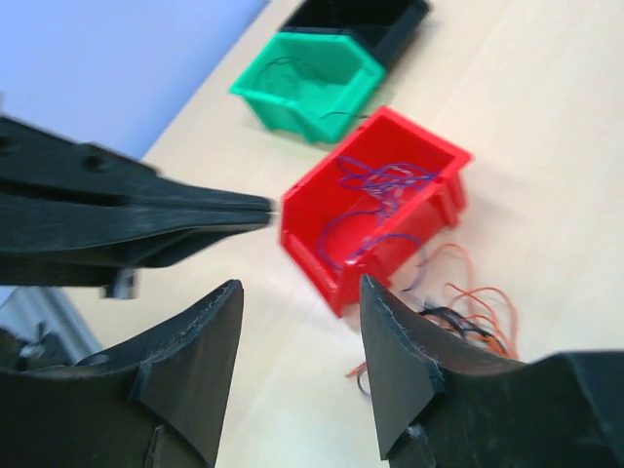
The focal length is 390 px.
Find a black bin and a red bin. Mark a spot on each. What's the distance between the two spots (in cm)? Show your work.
Black bin: pixel (365, 26), depth ≈ 58.9 cm
Red bin: pixel (386, 138), depth ≈ 39.7 cm
Difference across the image ≈ 22.2 cm
Depth difference = 58.9 − 39.7 = 19.2 cm
Straight-line distance = √(difference across the image² + depth difference²) = √(22.2² + 19.2²) = 29.4 cm
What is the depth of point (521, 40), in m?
0.449
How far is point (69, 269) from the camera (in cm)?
18.2
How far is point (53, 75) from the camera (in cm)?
62.9
